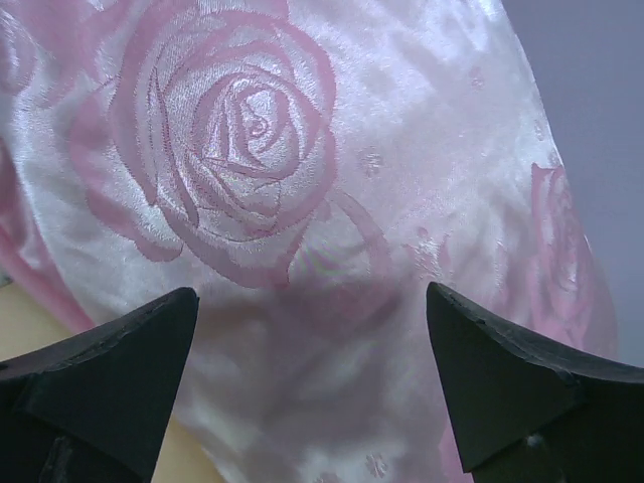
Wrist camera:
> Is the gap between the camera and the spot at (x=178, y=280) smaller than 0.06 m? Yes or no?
No.
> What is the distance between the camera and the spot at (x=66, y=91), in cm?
About 13.0 cm.
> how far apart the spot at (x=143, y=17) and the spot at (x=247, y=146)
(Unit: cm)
About 5.2 cm.
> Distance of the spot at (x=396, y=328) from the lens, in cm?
About 16.6 cm.
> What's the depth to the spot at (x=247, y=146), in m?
About 0.138 m.
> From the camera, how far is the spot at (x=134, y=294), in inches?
About 5.9 in.
